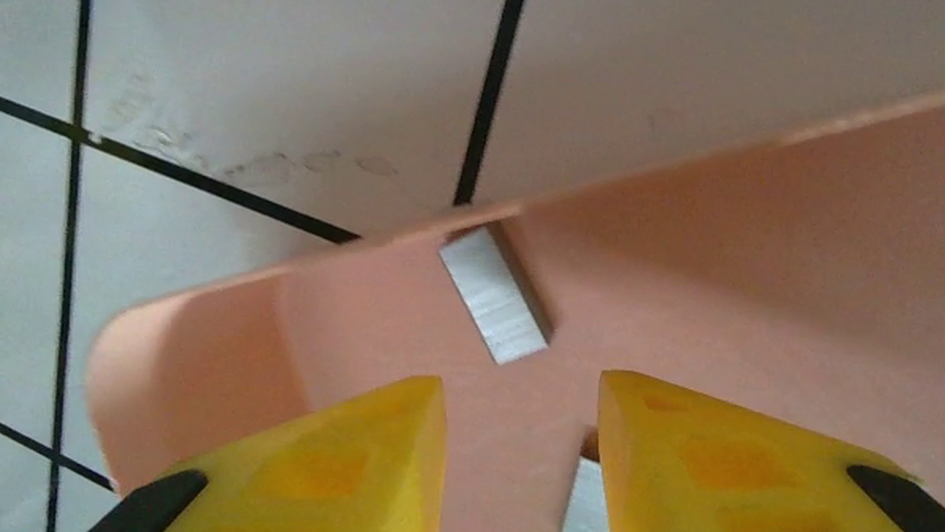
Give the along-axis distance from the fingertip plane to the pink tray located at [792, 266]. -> About 25 mm, forward only.
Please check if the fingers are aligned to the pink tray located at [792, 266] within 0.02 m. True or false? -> false
